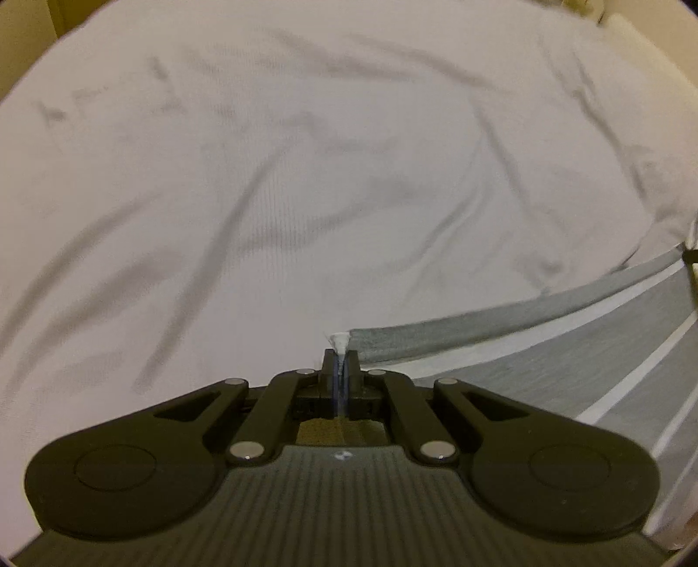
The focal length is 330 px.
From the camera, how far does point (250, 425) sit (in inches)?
2.67

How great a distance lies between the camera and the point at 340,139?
0.273 metres

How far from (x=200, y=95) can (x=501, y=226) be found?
1.055 feet

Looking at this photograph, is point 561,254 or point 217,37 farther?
point 217,37

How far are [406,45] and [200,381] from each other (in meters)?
0.471

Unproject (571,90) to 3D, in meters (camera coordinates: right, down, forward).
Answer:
(0.422, -0.352, 0.412)

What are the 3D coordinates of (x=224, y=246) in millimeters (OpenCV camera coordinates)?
(-83, -23, 213)

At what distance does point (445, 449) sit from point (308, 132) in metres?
0.277

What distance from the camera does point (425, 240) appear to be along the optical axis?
0.240 metres

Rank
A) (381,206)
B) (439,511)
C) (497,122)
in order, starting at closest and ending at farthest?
(439,511), (381,206), (497,122)

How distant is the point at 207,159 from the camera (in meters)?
0.241

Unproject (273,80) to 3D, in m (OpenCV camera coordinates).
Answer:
(-0.076, -0.218, 0.299)

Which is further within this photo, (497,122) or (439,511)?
(497,122)

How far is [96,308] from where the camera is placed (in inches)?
6.83

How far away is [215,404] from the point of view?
7.3 cm

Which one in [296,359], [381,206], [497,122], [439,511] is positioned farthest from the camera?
[497,122]

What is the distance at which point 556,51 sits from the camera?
45.2 centimetres

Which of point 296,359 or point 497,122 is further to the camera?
point 497,122

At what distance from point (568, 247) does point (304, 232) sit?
24.9 cm

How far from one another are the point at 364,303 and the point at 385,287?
0.75 inches

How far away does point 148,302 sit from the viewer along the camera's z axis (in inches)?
7.27

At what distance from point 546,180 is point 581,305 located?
0.494 ft

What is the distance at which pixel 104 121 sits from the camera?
244 mm
